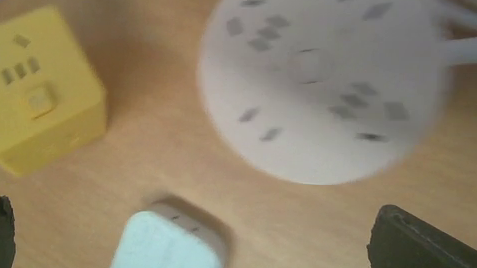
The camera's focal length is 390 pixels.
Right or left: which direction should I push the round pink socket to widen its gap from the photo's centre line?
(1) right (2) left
1

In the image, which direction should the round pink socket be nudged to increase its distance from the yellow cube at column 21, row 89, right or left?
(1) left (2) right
2

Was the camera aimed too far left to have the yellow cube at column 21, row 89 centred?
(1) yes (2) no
2

